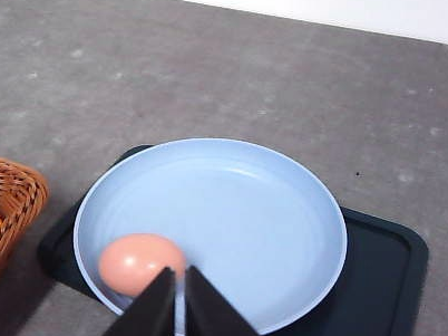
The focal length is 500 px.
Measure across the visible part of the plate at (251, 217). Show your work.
Actual size ~ 19.8 cm
Edge pixels: (78, 212), (345, 250)
Size in the image = sqrt((345 - 78)**2 + (250 - 212)**2) = 270 px
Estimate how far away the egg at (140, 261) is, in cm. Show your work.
Actual size ~ 5.4 cm
Edge pixels: (101, 278), (176, 246)
Size in the image = sqrt((176 - 101)**2 + (278 - 246)**2) = 82 px
Depth = focal length * actual size / size in the image = 500 * 5.4 / 82 = 32.9 cm
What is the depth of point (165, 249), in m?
0.341
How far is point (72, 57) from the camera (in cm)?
64.1
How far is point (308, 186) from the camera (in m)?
0.408
